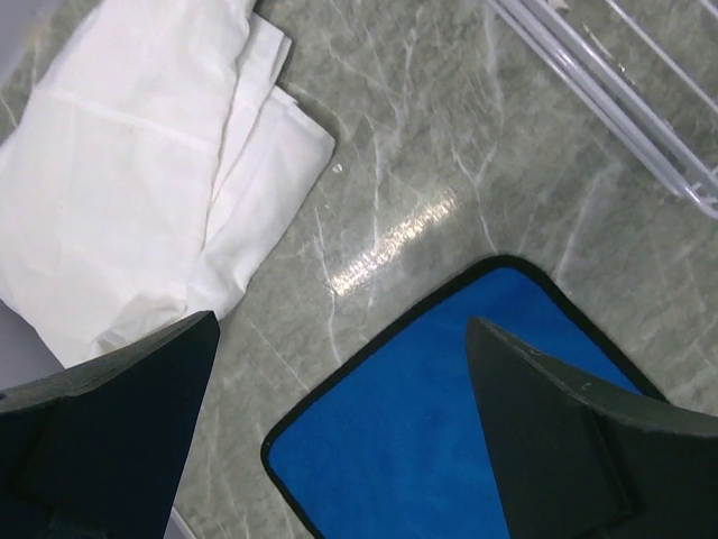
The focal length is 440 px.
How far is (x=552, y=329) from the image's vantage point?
29.7 cm

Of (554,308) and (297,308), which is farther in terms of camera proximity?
(297,308)

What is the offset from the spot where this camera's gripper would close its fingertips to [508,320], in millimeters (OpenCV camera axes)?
(111, 16, 154)

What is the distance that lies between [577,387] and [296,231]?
0.918 feet

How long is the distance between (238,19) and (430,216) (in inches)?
7.66

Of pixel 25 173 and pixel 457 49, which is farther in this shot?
pixel 25 173

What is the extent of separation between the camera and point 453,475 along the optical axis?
13.03 inches

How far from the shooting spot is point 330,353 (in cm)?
35.0

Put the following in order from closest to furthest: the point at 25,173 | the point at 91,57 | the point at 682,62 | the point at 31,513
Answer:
the point at 31,513, the point at 682,62, the point at 91,57, the point at 25,173

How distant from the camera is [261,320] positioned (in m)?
0.363

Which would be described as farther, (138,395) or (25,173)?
(25,173)

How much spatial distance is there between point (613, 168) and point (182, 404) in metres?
0.284

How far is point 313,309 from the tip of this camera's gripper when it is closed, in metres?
0.202

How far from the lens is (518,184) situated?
295 mm

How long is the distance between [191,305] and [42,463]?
0.971 ft

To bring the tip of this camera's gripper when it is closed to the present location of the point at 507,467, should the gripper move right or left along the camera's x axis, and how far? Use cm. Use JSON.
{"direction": "right", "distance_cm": 4.3}

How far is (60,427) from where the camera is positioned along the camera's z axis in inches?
2.84

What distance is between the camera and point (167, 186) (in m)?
0.349

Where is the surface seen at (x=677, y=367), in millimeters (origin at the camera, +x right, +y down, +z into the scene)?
(209, 62, 284)

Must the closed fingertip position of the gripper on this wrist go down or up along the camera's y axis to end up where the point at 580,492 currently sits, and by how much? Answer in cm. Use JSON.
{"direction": "down", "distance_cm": 1.9}

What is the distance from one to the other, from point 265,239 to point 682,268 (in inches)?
11.25

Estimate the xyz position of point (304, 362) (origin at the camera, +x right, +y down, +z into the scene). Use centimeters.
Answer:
(-4.3, 7.3, 35.8)

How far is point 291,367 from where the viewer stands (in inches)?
14.24

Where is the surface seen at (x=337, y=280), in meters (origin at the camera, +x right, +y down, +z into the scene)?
(-0.016, 0.006, 0.340)

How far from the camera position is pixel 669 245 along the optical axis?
10.86 inches

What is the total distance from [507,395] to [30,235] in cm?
42.6

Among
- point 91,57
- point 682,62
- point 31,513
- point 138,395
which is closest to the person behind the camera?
point 31,513
